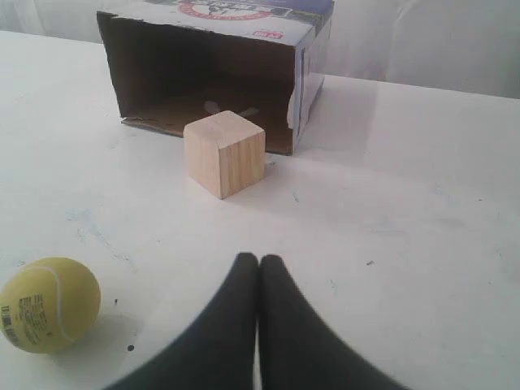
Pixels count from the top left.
### Along the viewing direction, how far away is the yellow tennis ball located at column 49, row 302? Round it.
9 in.

### How far should you strafe to line up with the yellow tennis ball located at column 49, row 302? Round it.
5 in left.

### From the gripper's perspective, how far above or below its aim is the yellow tennis ball located at column 49, row 302? Round it.
3 in down.

